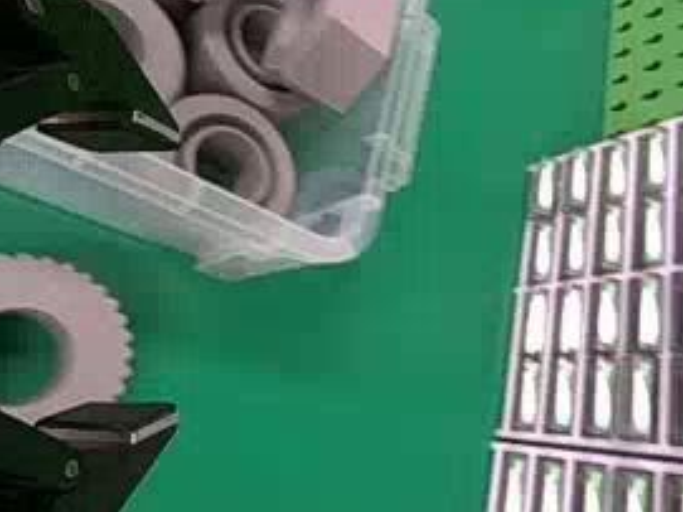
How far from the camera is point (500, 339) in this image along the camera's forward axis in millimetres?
581

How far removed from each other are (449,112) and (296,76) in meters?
0.28

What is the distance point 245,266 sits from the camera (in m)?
0.38

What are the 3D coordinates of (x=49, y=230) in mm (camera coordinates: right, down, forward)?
(-178, -15, 361)

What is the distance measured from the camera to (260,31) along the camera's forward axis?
41.7 cm

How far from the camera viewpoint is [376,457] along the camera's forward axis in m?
0.47

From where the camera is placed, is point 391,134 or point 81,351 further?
point 391,134

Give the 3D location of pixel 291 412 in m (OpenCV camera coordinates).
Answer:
(-0.038, 0.122, 0.428)

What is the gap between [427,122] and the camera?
22.55 inches

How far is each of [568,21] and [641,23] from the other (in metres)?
0.13

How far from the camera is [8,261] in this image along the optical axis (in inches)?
11.81

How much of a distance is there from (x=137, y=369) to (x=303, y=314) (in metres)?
0.13

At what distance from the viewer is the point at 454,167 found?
0.58m

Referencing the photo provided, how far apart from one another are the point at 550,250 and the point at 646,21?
0.47m

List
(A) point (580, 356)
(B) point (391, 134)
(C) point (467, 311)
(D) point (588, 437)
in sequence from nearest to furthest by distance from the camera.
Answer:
1. (B) point (391, 134)
2. (D) point (588, 437)
3. (A) point (580, 356)
4. (C) point (467, 311)

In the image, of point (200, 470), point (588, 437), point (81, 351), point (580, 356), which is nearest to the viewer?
point (81, 351)

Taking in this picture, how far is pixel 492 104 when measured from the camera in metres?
0.64

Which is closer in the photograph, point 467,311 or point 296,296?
point 296,296

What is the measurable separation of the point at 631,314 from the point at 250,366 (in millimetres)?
344

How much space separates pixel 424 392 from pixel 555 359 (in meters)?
0.14

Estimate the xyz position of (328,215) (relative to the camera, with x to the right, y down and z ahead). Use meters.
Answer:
(-0.007, -0.025, 0.350)

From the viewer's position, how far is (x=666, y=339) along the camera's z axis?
0.44 meters

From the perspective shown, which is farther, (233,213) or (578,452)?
(578,452)
